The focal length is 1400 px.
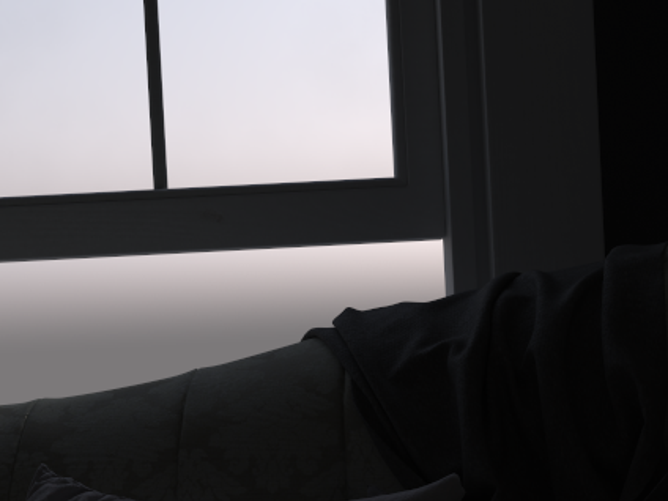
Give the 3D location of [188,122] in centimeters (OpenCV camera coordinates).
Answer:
(-24, -21, 234)

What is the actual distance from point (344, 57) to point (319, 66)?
45 mm

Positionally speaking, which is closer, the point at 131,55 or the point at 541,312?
the point at 541,312

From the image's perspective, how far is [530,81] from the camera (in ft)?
7.43

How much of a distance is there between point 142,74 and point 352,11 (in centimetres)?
36

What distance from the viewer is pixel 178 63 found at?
2345 mm

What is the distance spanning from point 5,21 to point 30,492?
103cm

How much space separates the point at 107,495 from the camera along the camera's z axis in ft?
4.99

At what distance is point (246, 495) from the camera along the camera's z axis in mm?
1637

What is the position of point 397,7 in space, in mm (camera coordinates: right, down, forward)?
(104, -397, 2349)

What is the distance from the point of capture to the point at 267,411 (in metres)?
1.71

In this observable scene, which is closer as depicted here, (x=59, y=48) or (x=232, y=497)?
(x=232, y=497)

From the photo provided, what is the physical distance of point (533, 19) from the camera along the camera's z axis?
2.27 metres

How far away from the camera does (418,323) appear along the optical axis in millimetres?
1745

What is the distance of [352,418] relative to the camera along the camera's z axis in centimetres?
167

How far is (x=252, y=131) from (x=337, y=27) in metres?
0.22

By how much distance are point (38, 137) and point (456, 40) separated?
0.70 m

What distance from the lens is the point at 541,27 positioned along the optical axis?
7.45ft

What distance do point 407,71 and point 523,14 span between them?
8.2 inches

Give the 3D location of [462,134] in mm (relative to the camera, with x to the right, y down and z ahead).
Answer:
(206, -184, 2282)

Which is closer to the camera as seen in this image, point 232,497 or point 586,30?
point 232,497
